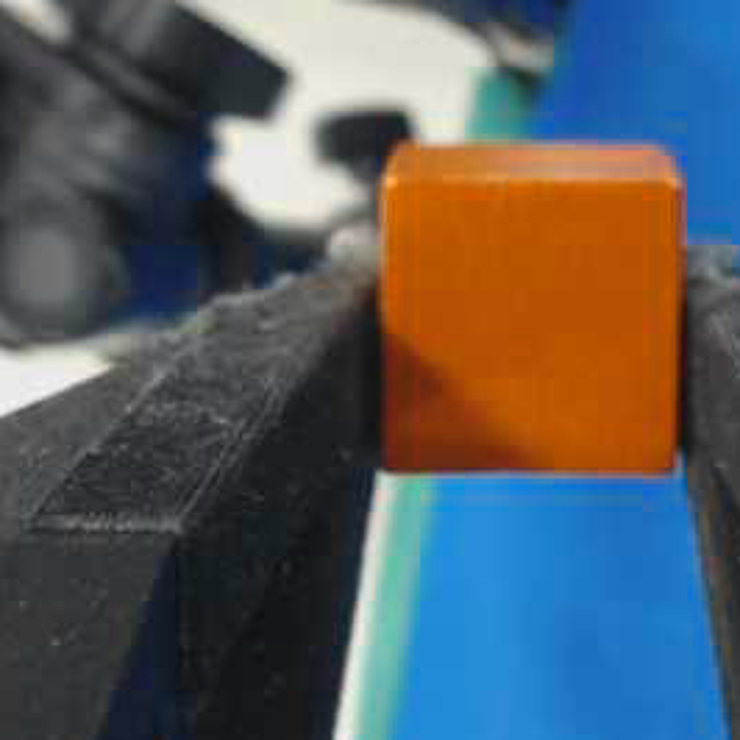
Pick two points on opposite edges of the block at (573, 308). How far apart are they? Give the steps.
Actual size ≈ 2.5 cm
Edges: (382, 308), (680, 308)
Size in the image = 680 - 382 = 298 px
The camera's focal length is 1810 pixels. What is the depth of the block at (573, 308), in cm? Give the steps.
Depth = focal length · actual size / size in the image = 1810 · 2.5 / 298 = 15.2 cm
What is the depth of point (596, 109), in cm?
40.3
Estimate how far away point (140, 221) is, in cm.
28.6
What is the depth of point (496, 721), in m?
0.407
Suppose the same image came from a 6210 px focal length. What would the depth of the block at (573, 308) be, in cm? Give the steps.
Depth = focal length · actual size / size in the image = 6210 · 2.5 / 298 = 52.1 cm
